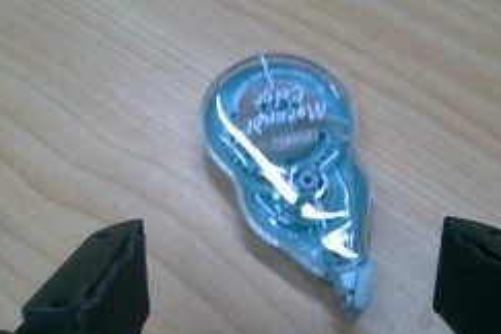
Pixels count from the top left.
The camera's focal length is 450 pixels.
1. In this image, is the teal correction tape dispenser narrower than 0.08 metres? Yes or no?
Yes.
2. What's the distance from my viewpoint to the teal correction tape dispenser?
Approx. 0.141 metres.
